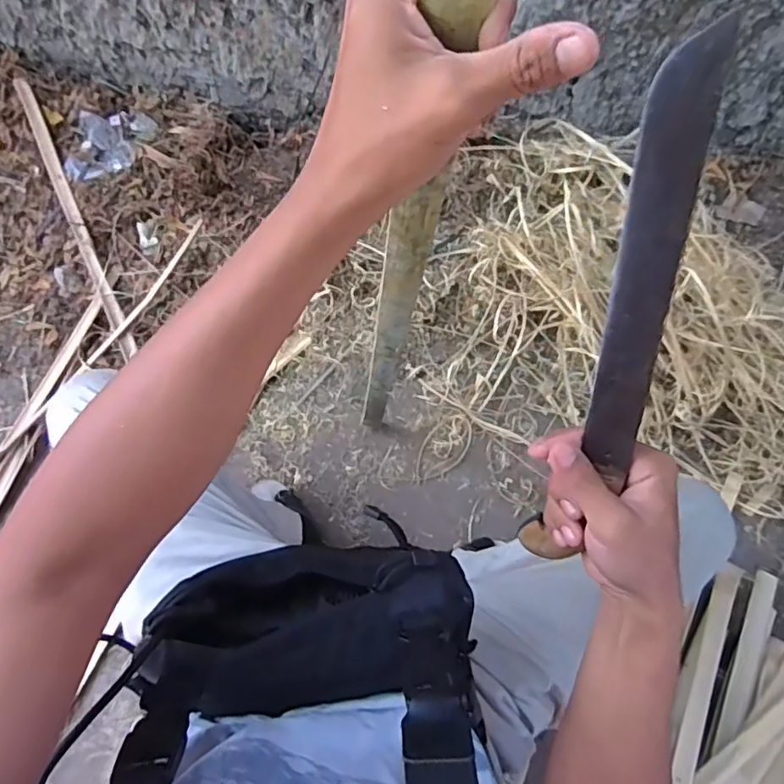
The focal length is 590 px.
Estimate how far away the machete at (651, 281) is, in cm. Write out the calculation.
Edge pixels: (727, 13), (609, 490)
Actual span ≈ 27.5 cm
Apparent span = sqrt((727 - 609)^2 + (490 - 13)^2) = 491 px
Depth = focal length * actual span / apparent span = 590 * 27.5 / 491 = 33.0 cm
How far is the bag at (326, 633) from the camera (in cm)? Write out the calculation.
Edge pixels: (143, 629), (471, 618)
Actual span ≈ 22.6 cm
Apparent span = sqrt((471 - 143)^2 + (629 - 618)^2) = 328 px
Depth = focal length * actual span / apparent span = 590 * 22.6 / 328 = 40.7 cm
